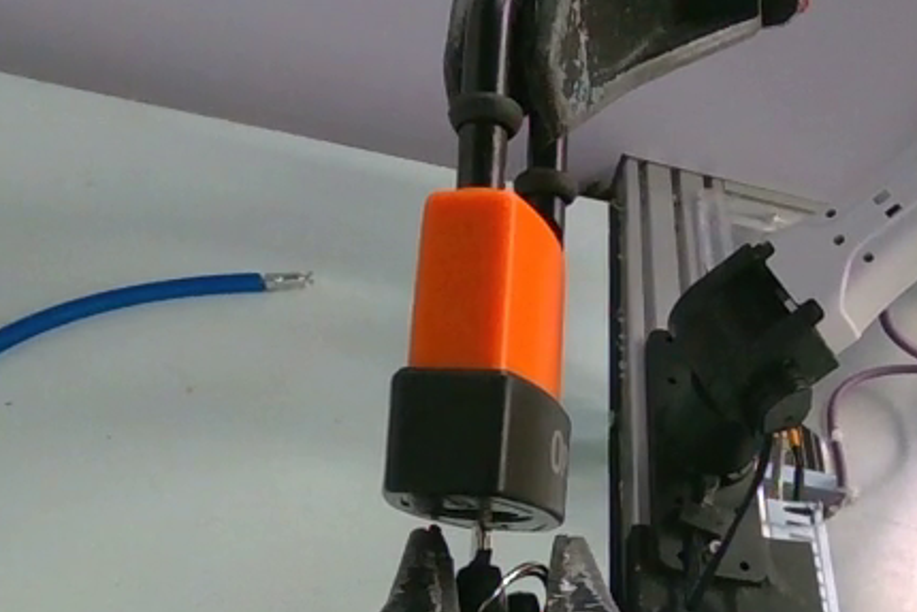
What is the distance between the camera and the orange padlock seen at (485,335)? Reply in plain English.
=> Measured from the camera, the orange padlock seen at (485,335) is 11.8 cm away.
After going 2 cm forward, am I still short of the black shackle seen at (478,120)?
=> Yes.
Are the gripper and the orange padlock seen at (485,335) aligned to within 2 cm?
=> No.
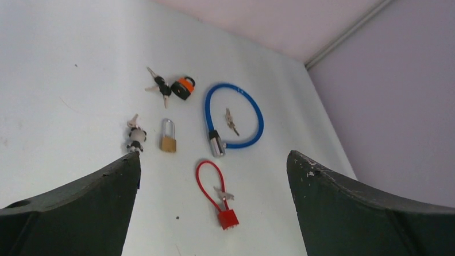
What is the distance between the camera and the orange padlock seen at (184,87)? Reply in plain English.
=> Measured from the camera, the orange padlock seen at (184,87) is 55.4 cm away.
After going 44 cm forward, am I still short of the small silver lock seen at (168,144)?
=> No.
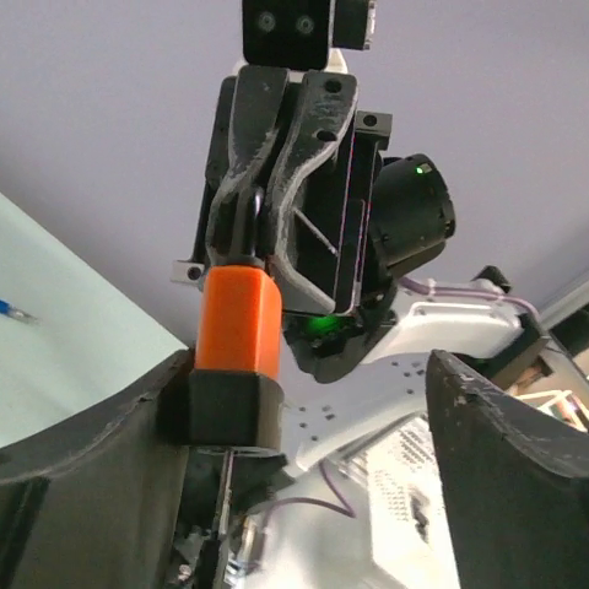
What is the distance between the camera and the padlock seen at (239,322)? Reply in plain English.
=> Measured from the camera, the padlock seen at (239,322) is 12.1 cm away.
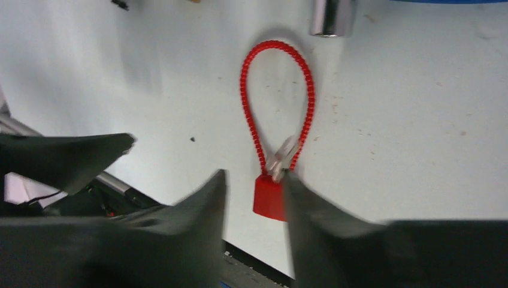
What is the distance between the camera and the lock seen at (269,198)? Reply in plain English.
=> Measured from the camera, the lock seen at (269,198) is 20.9 cm away.
